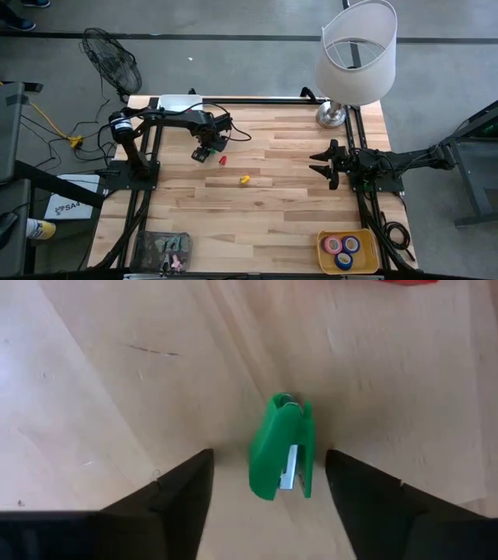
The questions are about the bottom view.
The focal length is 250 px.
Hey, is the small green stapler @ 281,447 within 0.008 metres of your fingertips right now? No
